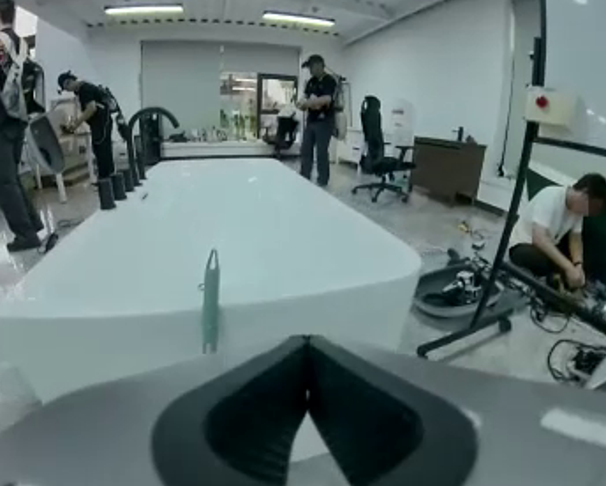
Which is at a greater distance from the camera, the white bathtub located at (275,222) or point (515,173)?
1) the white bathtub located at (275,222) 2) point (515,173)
2
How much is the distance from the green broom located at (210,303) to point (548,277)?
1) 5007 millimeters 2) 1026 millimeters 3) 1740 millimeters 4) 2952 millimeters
3
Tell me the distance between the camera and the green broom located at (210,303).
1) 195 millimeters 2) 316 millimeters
2
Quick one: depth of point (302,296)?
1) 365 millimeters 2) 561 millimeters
1
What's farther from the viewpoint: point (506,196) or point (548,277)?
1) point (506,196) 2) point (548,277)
1
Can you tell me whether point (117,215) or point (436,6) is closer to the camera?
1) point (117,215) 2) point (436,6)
1
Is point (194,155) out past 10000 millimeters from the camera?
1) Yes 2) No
2
